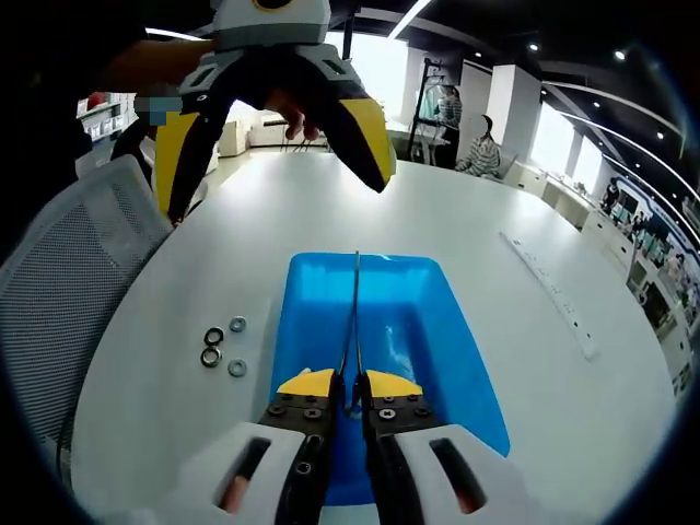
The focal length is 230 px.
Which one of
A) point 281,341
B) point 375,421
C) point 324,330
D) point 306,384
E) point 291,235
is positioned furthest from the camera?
point 291,235

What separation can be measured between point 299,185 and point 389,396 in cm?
43.7

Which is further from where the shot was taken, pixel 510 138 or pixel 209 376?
pixel 510 138

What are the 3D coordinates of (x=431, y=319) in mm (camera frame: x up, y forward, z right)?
(-44, 179, 65)

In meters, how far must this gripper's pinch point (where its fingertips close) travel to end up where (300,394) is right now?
0.051

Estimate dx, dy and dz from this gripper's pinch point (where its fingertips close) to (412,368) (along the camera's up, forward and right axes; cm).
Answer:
(-1.7, 3.8, 4.3)

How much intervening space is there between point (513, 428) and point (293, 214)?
37.5 cm

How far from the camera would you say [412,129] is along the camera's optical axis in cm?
160.5

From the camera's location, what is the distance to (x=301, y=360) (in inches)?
6.37

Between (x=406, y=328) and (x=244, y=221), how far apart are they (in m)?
0.267

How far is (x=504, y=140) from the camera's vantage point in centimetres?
288.6

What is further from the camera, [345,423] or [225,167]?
[225,167]

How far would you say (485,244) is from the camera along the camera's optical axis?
33.5 cm

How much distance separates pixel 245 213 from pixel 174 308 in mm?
199

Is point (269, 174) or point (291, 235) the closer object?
point (291, 235)

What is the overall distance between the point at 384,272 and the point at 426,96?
1939 mm

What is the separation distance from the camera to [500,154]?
1711mm

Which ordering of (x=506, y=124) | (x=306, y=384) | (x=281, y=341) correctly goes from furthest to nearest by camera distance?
(x=506, y=124) > (x=281, y=341) > (x=306, y=384)

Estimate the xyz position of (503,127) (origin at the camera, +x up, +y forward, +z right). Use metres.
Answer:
(2.364, 2.759, 2.566)

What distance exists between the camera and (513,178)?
2784 mm

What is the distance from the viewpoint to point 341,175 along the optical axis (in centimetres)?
51.1

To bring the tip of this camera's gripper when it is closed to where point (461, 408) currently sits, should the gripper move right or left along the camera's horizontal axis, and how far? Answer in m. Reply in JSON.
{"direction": "right", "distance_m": 0.066}

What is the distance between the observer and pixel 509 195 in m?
0.642

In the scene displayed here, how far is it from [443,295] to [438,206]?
316 millimetres

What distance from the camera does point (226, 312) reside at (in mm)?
187

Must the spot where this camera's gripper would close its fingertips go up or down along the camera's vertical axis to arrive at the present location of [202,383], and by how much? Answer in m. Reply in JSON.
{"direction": "down", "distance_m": 0.026}

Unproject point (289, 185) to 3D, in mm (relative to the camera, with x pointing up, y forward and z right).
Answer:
(164, 434, -127)
